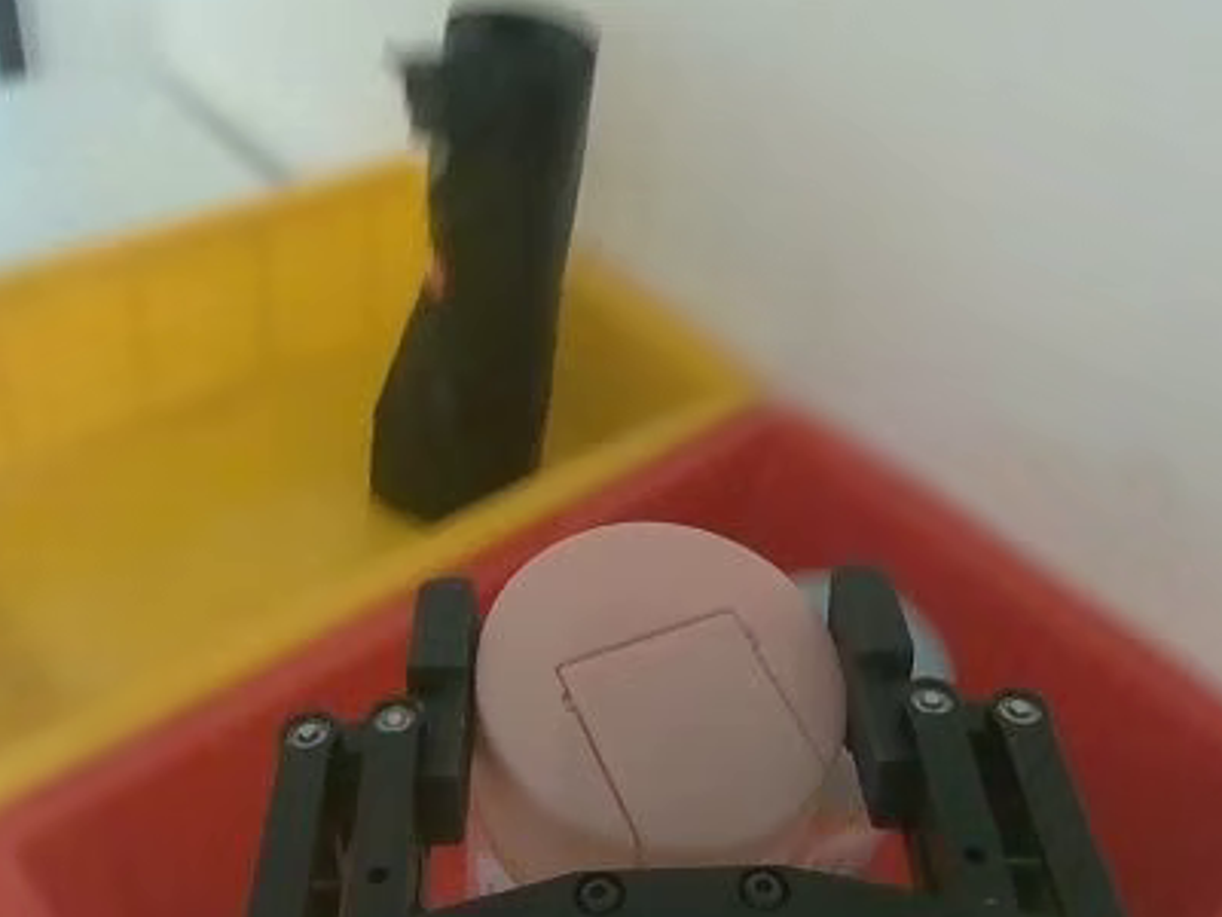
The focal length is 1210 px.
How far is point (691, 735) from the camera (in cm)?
15.6
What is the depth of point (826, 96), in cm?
31.7
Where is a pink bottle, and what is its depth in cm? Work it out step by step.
Location: (643, 710)
Edge pixels: (478, 710), (843, 686)
Size in the image = √((843 - 478)² + (710 - 686)²) = 366 px
Physical size ≈ 4.9 cm
Depth = focal length × physical size / size in the image = 1210 × 4.9 / 366 = 16.2 cm
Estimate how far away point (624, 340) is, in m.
0.382
